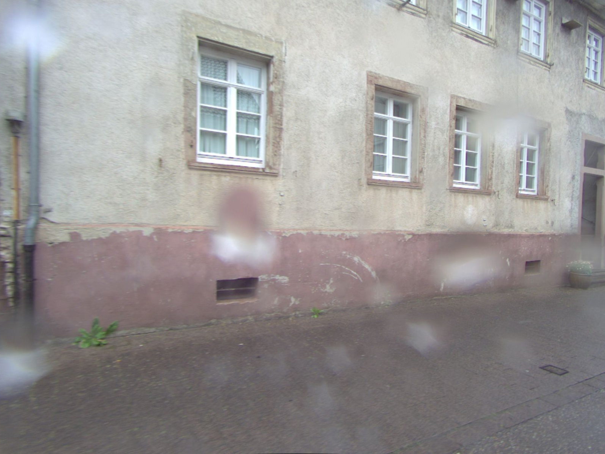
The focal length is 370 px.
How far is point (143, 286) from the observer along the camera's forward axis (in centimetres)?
434

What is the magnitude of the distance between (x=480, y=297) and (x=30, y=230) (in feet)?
23.5

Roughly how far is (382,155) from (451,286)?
279cm

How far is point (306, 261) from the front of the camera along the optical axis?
17.8 feet

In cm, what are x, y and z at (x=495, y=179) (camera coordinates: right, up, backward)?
(398, 94, -773)

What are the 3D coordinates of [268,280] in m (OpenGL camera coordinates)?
(-0.47, -0.71, -5.13)

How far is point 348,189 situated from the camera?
231 inches

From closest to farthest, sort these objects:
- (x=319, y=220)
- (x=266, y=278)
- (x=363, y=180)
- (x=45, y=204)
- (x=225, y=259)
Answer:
(x=45, y=204), (x=225, y=259), (x=266, y=278), (x=319, y=220), (x=363, y=180)

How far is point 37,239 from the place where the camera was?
3800 mm

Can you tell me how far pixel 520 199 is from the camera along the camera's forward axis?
8.19 m

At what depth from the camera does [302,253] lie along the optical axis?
17.6ft

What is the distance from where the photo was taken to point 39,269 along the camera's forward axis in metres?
3.80

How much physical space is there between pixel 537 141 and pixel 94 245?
9.35m

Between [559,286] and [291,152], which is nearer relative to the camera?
[291,152]

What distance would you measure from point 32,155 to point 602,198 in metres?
12.8

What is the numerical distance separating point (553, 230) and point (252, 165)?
7.72 metres

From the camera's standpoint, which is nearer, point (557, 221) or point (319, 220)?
point (319, 220)

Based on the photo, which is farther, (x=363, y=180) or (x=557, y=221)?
(x=557, y=221)

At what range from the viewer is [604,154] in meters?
10.3

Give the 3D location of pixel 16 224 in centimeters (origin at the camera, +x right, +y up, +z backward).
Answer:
(-293, 2, -378)

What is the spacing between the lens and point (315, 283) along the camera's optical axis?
5.54 metres

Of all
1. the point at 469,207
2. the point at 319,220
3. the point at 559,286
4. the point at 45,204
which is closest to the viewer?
the point at 45,204

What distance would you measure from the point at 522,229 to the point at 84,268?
8418 mm
